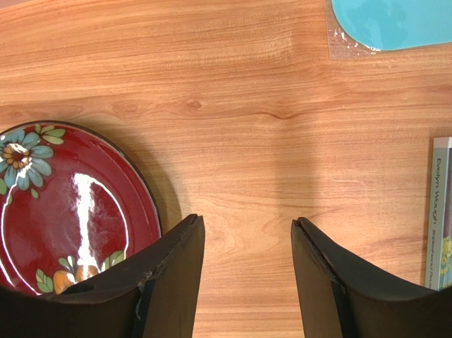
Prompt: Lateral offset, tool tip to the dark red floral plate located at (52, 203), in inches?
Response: Left by 5.3 inches

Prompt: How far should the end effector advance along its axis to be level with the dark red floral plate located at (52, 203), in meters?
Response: Around 0.062 meters

